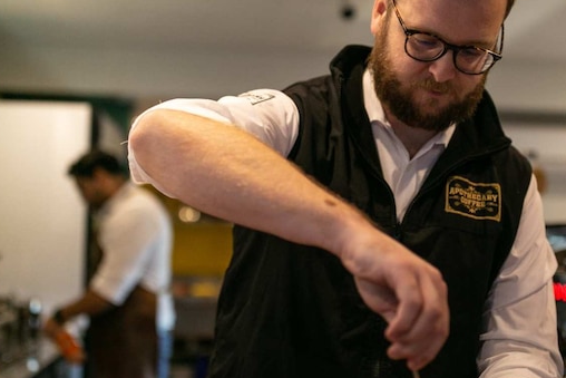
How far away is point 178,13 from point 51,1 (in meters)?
0.64

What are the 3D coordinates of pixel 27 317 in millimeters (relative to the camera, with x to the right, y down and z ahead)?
(-1211, 607, 4126)

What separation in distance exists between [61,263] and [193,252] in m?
2.96

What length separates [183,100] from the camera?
1176 millimetres

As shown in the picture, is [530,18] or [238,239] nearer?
[238,239]

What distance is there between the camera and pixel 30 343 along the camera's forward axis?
4.14 m

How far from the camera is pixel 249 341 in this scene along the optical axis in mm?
1385

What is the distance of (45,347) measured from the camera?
14.3ft

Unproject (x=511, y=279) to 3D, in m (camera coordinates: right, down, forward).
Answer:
(0.38, 0.15, 1.43)

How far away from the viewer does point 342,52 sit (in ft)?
5.18

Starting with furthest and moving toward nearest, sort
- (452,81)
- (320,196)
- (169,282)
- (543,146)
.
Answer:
(169,282) → (543,146) → (452,81) → (320,196)

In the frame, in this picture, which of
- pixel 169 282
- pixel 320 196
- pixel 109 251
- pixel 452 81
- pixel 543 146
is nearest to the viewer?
pixel 320 196

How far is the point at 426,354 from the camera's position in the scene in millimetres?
916

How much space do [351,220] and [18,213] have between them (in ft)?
13.8

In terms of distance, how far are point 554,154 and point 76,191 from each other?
3205mm

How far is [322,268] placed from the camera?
4.51 feet

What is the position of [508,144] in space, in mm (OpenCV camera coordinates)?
(390, -77, 1487)

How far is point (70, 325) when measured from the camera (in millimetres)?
5055

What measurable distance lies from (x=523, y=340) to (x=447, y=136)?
1.18 ft

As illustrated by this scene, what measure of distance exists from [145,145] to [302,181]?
0.24 m

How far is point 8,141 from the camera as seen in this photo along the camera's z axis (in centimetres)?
490

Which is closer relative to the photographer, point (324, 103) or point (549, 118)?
point (324, 103)

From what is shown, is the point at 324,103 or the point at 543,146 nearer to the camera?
the point at 324,103
